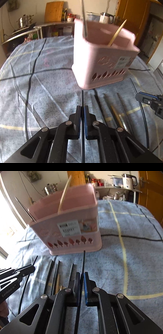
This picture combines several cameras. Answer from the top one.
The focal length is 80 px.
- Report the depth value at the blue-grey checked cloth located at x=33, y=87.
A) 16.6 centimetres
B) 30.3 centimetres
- A)
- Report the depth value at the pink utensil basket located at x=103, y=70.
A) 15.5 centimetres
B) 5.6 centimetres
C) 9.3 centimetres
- A)
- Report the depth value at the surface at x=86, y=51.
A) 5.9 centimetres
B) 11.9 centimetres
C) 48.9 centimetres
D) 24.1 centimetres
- B)
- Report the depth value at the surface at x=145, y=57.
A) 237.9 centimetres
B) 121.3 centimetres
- A)
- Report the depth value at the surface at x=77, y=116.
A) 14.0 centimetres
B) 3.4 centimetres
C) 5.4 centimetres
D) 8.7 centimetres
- D)
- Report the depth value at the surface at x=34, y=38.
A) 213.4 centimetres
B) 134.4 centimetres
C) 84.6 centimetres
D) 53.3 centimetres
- C)
